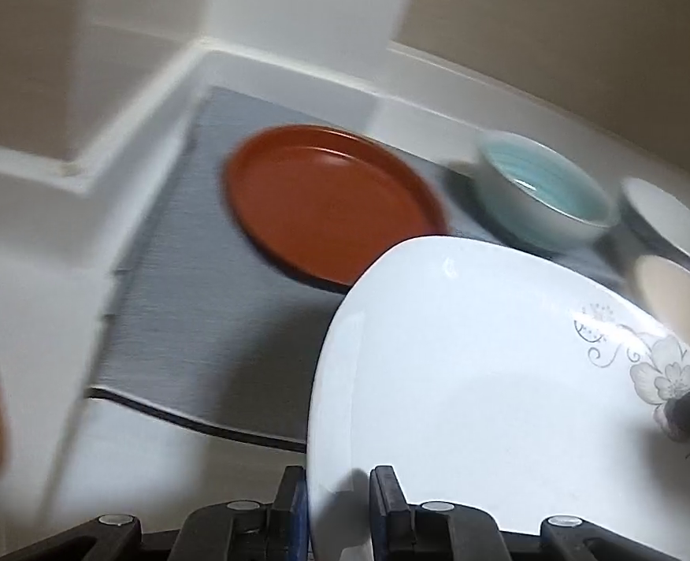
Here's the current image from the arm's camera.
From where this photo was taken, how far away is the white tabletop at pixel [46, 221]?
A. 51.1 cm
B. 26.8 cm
B

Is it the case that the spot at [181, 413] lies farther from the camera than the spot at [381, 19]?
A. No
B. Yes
A

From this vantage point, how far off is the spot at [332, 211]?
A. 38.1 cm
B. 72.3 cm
A

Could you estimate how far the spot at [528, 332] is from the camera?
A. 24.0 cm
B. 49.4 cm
A

